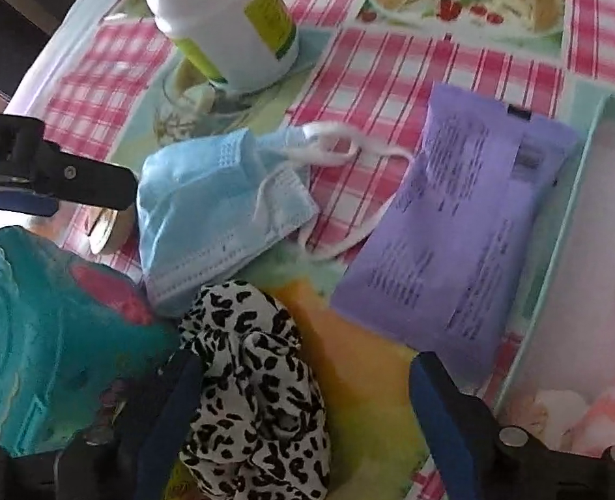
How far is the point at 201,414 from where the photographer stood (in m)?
0.12

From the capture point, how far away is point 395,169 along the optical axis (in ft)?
0.53

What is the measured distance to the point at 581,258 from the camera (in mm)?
120

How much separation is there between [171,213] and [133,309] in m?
0.04

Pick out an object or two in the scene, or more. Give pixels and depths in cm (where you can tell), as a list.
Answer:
- blue face mask [217, 209]: 16.1 cm
- teal plastic toy box [54, 339]: 9.9 cm
- pale box [575, 209]
- purple soft pack [464, 222]: 12.9 cm
- black-and-white leopard scrunchie [262, 398]: 12.3 cm

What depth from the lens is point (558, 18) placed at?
150 mm

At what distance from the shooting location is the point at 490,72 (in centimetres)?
15.8

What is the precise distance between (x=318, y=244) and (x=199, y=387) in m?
0.08

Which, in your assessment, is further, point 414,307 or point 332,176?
point 332,176

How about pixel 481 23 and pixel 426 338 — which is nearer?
pixel 426 338

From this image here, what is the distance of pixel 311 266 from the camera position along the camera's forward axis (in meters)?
0.16

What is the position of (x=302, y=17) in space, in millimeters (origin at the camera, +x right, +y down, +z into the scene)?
(-3, -139, 210)

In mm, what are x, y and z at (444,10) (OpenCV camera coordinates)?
(73, -127, 176)

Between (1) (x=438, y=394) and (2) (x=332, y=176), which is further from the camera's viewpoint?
(2) (x=332, y=176)

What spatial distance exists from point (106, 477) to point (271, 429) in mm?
64

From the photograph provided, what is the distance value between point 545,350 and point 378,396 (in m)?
0.06

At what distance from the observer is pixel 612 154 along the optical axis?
0.12 meters

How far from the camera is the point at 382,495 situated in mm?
125
